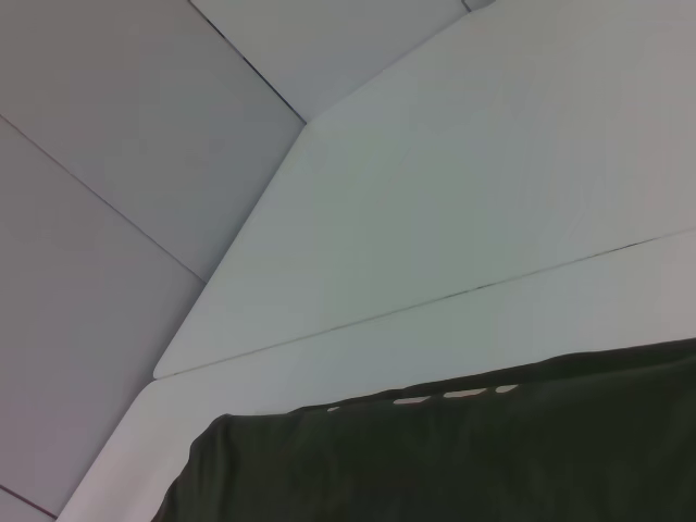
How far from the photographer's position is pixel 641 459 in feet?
1.00

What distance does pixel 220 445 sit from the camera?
63.0cm

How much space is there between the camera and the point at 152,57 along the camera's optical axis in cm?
111.0

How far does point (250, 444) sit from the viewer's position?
0.59m

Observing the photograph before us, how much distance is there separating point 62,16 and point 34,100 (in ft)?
0.50

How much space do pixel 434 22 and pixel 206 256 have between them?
0.53 meters

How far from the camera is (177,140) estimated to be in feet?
3.65

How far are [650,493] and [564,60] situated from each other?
0.49 m

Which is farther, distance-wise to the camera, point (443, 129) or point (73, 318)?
point (73, 318)

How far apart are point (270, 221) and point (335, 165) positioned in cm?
14.7

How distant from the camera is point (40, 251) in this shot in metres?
0.92

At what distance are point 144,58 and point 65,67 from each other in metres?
0.14

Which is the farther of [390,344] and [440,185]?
[440,185]

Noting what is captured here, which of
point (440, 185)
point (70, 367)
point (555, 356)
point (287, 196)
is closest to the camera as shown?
point (555, 356)

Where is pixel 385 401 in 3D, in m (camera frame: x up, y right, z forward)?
(-0.103, 0.023, 0.489)

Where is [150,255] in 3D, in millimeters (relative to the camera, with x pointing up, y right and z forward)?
(13, -318, 1033)

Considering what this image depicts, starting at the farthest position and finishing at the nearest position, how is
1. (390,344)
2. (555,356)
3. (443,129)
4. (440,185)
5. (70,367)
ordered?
(70,367) > (443,129) > (440,185) > (390,344) > (555,356)

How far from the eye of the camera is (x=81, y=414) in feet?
2.98

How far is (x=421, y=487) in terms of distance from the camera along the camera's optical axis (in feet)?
1.32

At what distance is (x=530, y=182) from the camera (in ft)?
1.83

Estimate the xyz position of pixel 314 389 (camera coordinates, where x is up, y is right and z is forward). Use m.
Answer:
(-0.113, -0.035, 0.588)

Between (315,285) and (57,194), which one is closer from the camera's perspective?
(315,285)

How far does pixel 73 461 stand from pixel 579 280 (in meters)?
0.74
